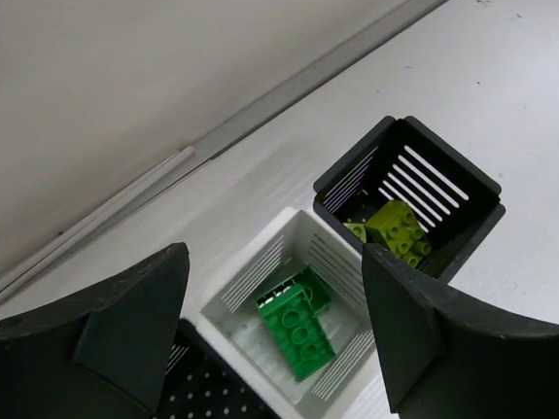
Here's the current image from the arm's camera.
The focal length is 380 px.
more distant of point <530, 43> / point <73, 327>: point <530, 43>
distance camera to point <331, 39>: 383mm
point <288, 129> z-depth: 345mm
range point <175, 328> to point <269, 138>: 233mm
distance point <530, 43> to point <82, 268>: 478mm
